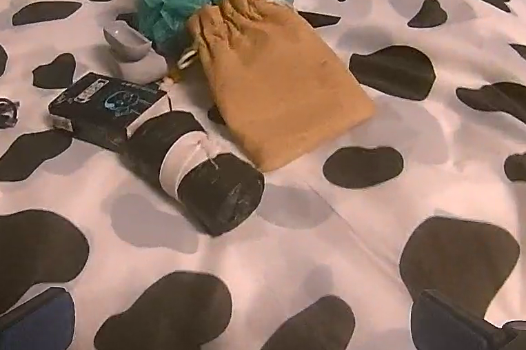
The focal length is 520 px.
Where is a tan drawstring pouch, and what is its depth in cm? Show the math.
Location: (285, 96)
Edge pixels: (216, 103), (322, 41)
Apparent size = sqrt((322 - 216)^2 + (103 - 41)^2) = 123 px
Physical size: about 8.5 cm
Depth = focal length * physical size / apparent size = 520 * 8.5 / 123 = 35.9 cm
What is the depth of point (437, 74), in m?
0.375
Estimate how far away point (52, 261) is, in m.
0.279
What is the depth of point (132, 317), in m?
0.256
